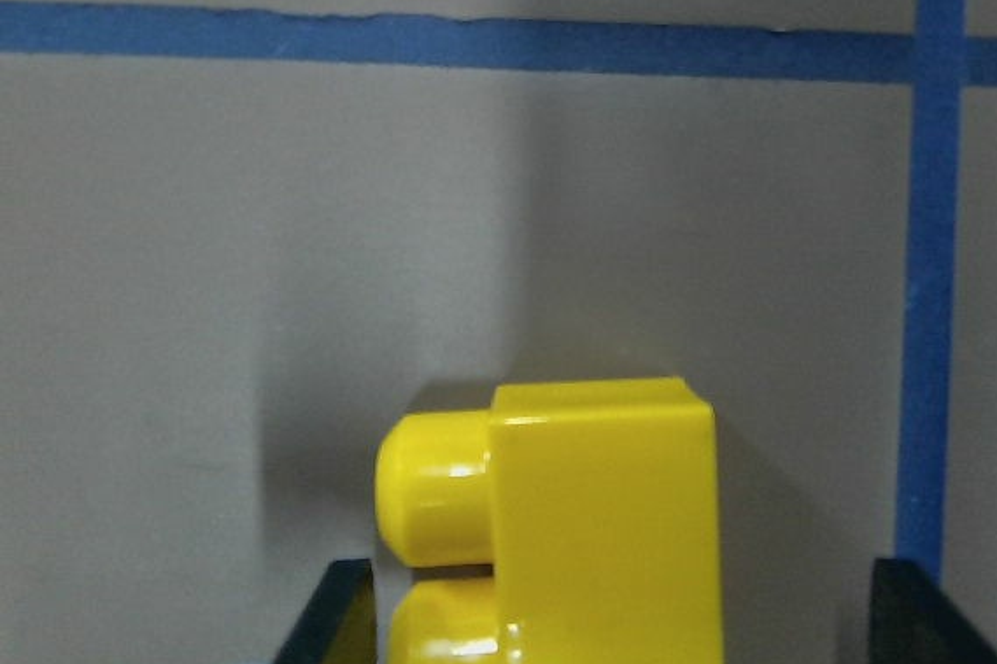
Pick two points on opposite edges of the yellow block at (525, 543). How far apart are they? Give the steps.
Real size: about 5.7 cm
Opposite edges: (393, 548), (717, 536)
Apparent size = sqrt((717 - 393)^2 + (548 - 536)^2) = 324 px
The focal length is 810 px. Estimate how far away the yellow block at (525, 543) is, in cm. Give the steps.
Distance from the camera = focal length * real size / apparent size = 810 * 5.7 / 324 = 14.2 cm
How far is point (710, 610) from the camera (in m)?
0.135
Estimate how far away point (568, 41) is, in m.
0.161
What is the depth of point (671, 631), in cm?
13.5
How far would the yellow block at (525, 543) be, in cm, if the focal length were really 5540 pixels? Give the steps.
Distance from the camera = focal length * real size / apparent size = 5540 * 5.7 / 324 = 97.5 cm
